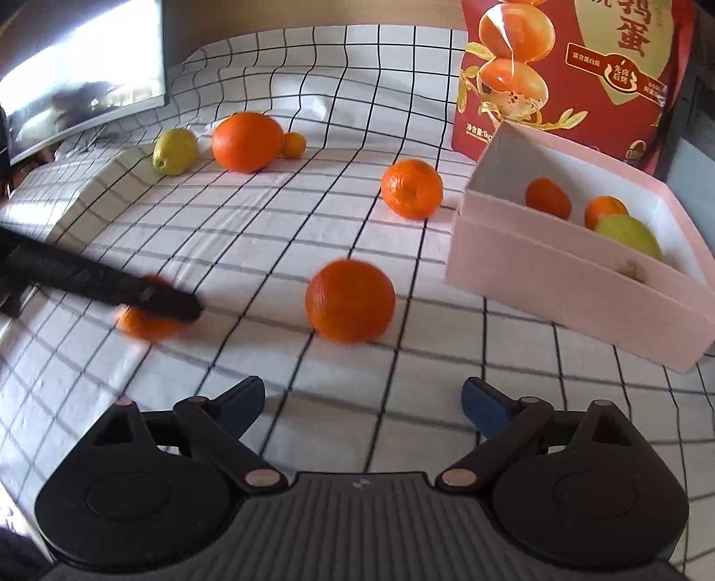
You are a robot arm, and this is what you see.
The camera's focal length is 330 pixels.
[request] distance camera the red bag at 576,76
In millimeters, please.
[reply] around 221 millimeters
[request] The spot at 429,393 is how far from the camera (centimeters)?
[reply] around 15.9 centimeters
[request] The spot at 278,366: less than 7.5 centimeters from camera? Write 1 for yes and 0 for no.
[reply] 0
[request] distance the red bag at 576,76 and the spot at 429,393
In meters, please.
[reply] around 0.328 meters
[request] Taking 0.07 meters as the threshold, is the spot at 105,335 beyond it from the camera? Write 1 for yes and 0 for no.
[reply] 1
